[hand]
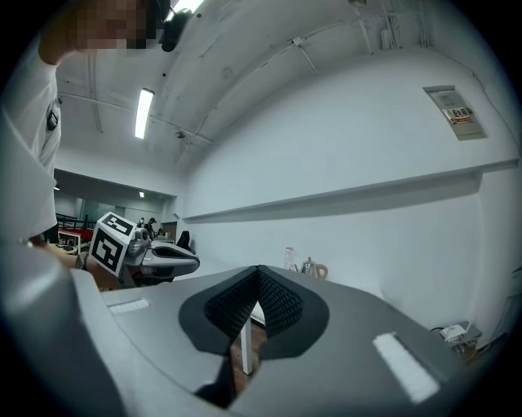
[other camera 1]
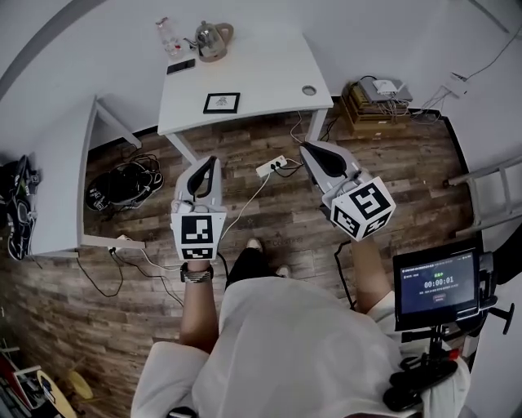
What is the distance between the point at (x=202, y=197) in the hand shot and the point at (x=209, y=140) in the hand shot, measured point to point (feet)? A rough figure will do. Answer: 4
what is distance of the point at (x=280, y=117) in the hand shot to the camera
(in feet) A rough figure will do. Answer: 4
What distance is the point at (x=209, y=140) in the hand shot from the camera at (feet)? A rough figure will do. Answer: 8
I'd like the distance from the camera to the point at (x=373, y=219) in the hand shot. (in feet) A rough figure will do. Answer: 2
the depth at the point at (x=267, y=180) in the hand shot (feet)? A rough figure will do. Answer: 4
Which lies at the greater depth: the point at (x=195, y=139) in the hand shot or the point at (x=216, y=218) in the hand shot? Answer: point at (x=195, y=139) in the hand shot
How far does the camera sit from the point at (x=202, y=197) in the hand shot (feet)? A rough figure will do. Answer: 8
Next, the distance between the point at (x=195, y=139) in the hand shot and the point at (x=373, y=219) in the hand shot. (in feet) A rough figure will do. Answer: 11
